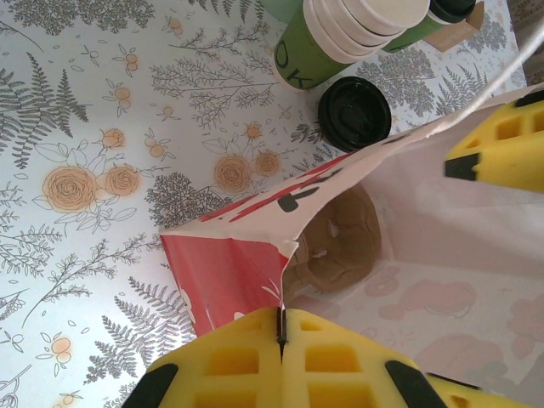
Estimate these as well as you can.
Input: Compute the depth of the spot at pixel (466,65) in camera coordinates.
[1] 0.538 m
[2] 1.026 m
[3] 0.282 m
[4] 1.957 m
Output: 1
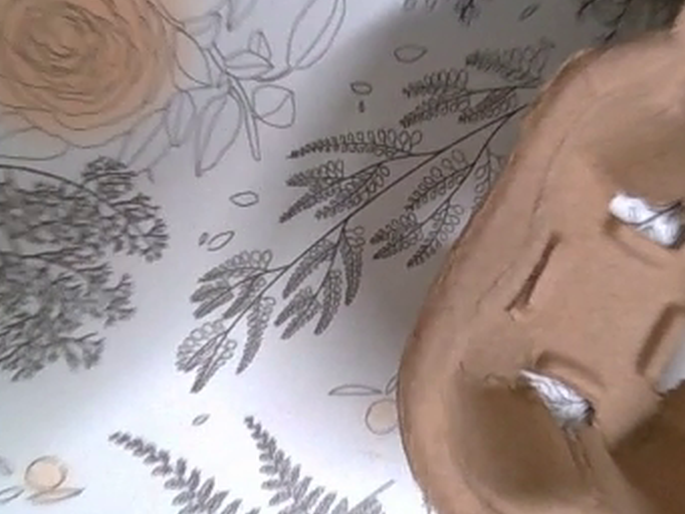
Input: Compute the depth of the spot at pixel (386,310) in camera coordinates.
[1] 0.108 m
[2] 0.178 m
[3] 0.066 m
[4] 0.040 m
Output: 2
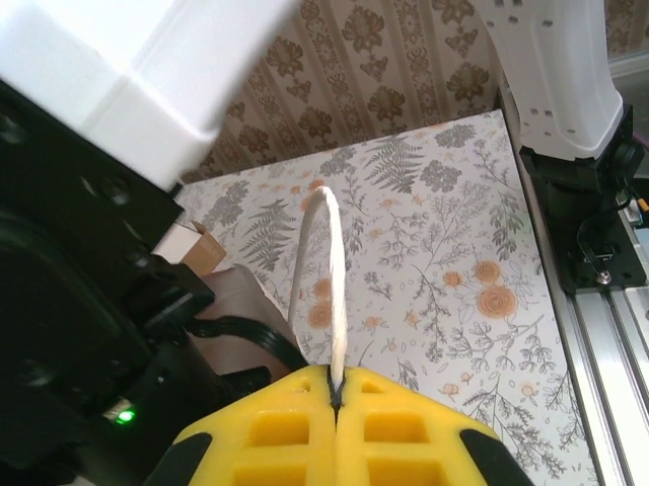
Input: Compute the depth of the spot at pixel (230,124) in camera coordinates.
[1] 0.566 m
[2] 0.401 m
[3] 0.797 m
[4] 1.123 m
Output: 3
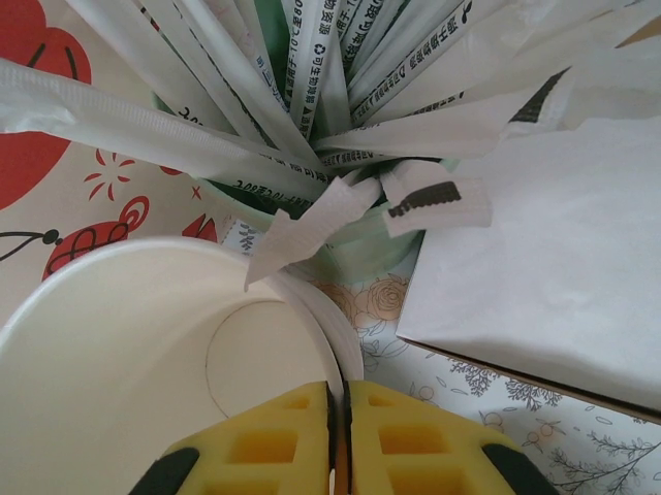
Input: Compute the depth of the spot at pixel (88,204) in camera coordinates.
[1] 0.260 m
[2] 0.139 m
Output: 2
